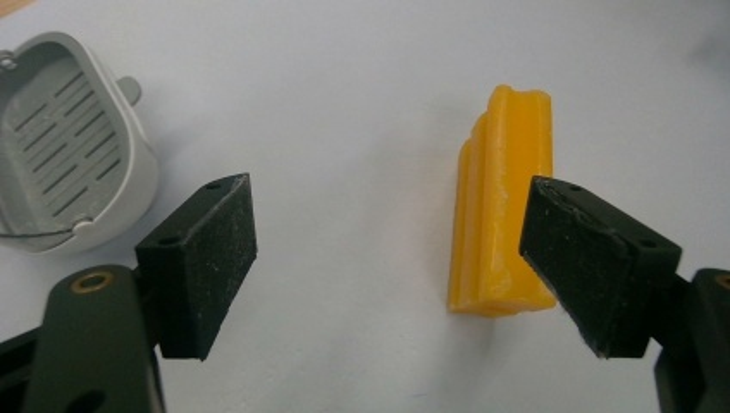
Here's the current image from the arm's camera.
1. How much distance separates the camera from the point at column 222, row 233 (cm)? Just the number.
8.7
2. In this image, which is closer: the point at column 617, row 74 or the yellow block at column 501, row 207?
yellow block at column 501, row 207
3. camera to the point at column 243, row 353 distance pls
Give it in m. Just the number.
0.204
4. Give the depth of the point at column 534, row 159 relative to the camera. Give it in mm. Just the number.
174
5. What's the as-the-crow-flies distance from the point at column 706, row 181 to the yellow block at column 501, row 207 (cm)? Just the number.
18.4
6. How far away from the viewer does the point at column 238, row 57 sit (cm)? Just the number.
27.3
